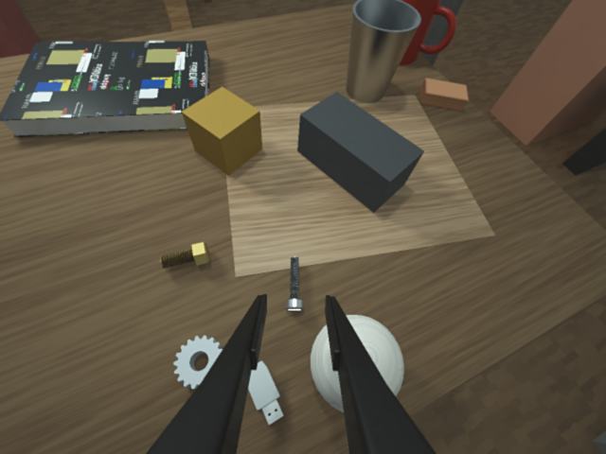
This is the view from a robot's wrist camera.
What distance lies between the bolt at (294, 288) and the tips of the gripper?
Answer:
10.8cm
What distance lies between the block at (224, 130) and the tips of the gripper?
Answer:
20.0cm
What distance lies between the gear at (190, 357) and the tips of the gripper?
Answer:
12.4cm
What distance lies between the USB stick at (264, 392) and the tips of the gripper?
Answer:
11.1cm
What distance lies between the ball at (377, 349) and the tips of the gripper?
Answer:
7.4cm
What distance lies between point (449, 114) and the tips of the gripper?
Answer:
37.6cm
